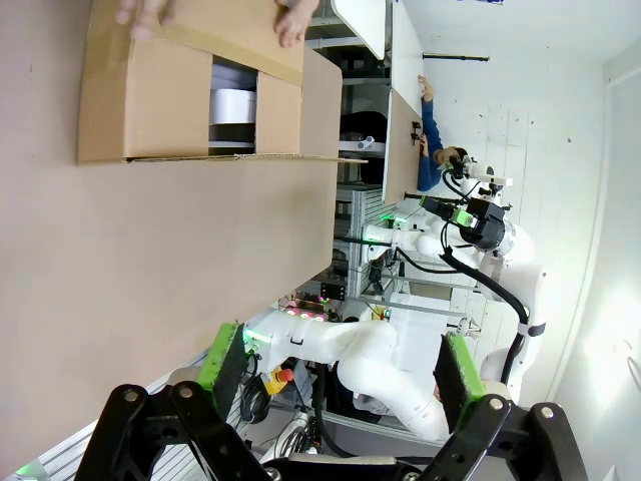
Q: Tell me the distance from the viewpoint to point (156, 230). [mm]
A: Close to 471 millimetres.
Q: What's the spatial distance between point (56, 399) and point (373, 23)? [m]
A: Roughly 1.486 metres.
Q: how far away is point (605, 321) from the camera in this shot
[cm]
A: Roughly 227.0 centimetres from the viewpoint.
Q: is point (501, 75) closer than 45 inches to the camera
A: No.
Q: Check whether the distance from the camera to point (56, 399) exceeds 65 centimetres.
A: No.
